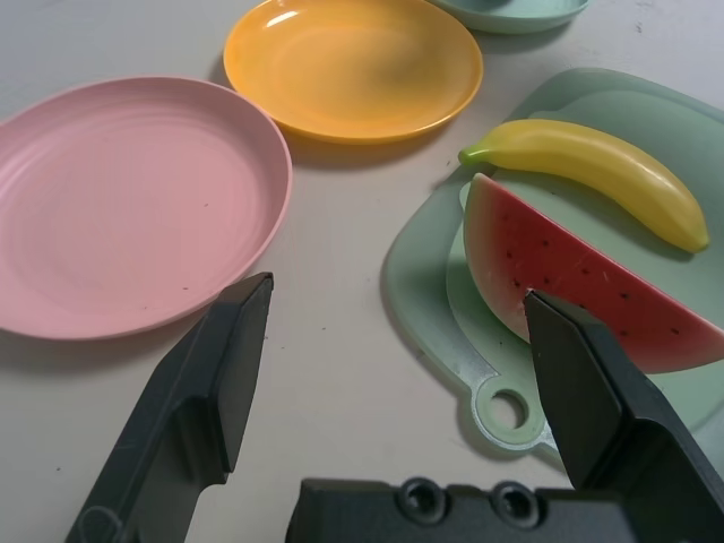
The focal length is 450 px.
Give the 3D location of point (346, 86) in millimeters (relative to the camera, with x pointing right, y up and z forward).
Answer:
(-12, 147, 350)

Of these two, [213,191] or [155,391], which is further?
[213,191]

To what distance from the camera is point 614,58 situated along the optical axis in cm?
39.2

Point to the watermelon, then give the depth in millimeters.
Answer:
(577, 284), 195 millimeters

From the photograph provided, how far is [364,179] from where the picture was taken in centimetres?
29.7

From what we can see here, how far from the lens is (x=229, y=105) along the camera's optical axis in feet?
0.984

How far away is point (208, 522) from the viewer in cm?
18.7

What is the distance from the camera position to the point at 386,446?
0.671ft

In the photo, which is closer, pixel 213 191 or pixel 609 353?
pixel 609 353

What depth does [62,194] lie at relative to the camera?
0.275m

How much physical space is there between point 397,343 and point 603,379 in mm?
150

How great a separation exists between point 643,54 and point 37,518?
0.531 m

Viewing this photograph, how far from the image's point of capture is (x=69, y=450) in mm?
199

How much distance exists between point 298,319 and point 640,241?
215 mm

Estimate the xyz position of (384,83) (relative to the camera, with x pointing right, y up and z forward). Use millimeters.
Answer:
(18, 152, 354)

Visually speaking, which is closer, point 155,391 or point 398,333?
point 155,391

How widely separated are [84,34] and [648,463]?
50.0 cm

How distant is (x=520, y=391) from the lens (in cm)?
21.3
